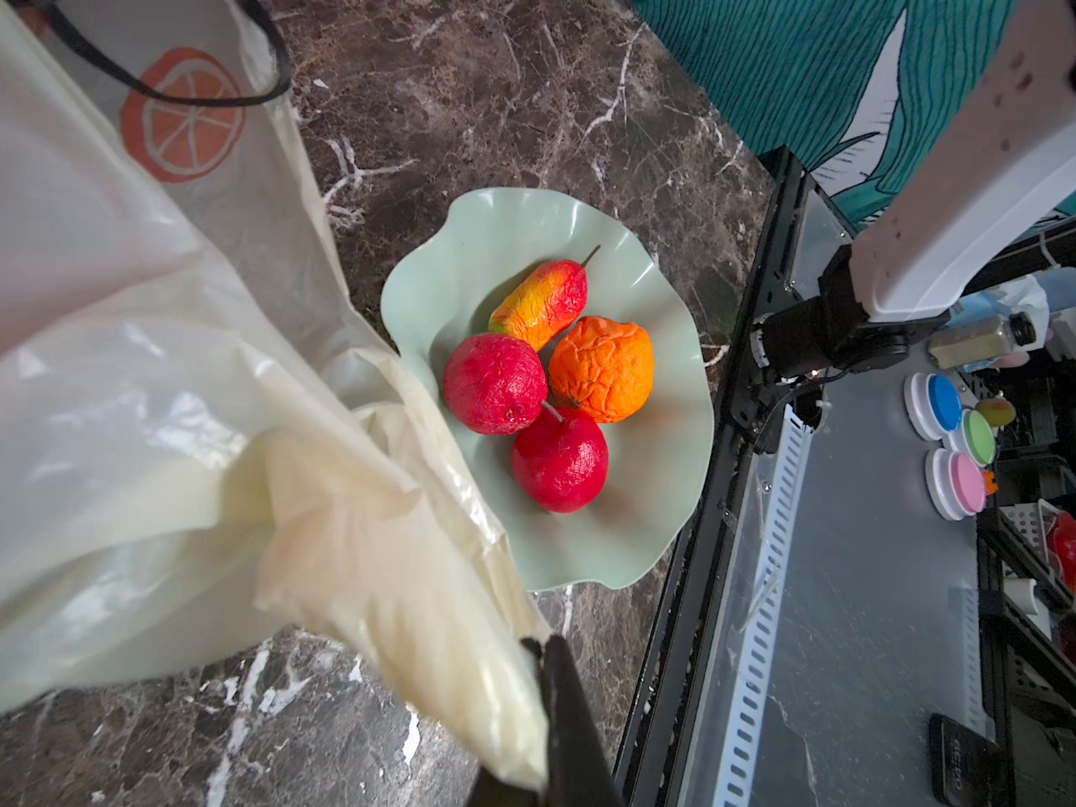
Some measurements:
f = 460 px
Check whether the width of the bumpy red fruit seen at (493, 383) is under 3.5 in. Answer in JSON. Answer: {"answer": true}
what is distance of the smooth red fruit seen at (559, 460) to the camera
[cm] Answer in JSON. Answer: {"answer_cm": 26.0}
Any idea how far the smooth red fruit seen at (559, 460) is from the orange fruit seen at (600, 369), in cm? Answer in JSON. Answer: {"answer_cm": 6.0}
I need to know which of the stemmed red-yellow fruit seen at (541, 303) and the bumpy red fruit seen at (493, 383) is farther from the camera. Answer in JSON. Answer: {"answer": "stemmed red-yellow fruit"}
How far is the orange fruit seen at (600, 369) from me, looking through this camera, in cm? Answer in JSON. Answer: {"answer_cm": 28.2}
